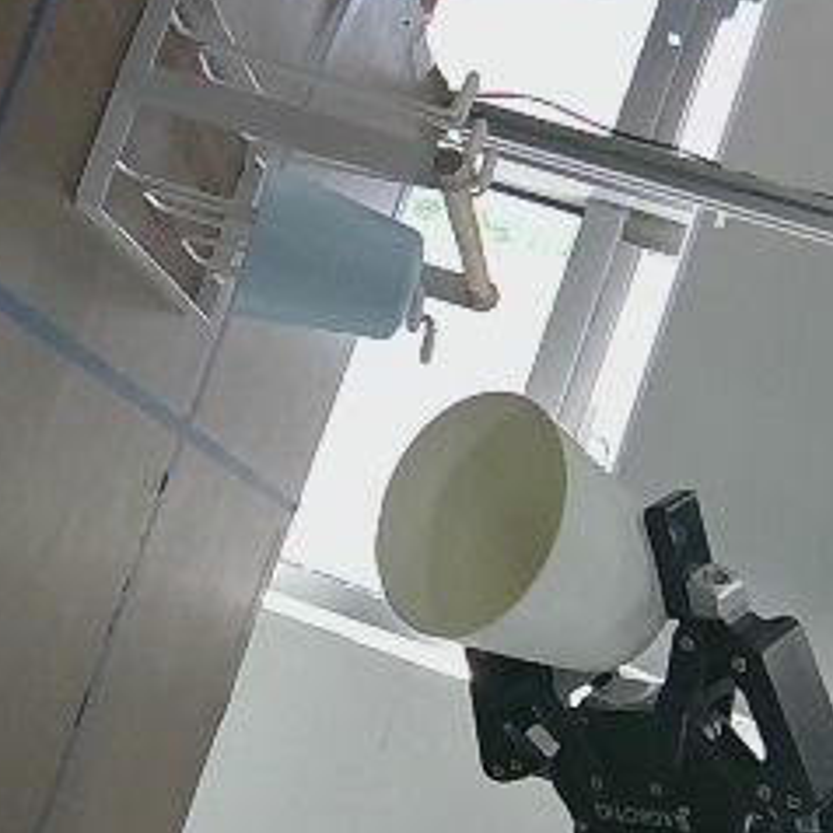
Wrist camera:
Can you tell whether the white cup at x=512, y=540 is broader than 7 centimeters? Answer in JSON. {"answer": true}
